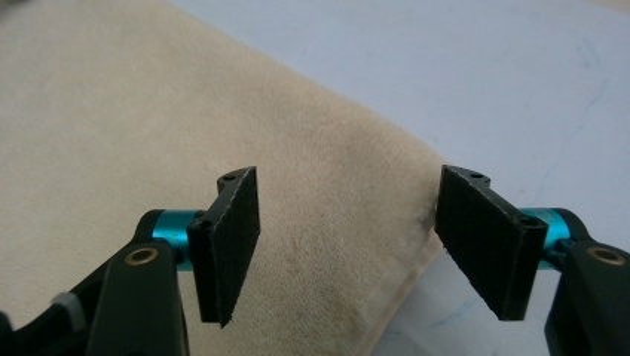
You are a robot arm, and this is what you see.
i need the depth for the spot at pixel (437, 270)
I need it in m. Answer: Its depth is about 0.105m.
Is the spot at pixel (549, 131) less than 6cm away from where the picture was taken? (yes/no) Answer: No.
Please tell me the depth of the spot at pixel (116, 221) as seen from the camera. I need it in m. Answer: The spot at pixel (116, 221) sits about 0.140m away.
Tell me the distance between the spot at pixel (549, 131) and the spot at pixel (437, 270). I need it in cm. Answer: 8.1cm
